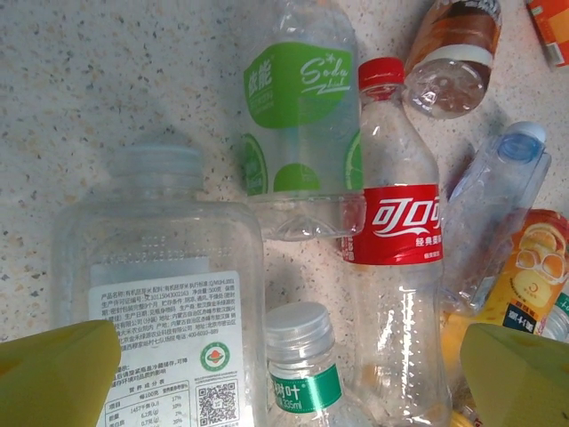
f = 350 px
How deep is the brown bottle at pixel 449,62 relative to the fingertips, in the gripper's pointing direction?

17.8cm

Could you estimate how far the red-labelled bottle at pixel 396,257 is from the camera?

19.8cm

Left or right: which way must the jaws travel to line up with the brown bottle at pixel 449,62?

Right

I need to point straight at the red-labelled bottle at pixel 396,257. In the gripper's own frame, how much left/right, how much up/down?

6.1cm to the right / 4.0cm down

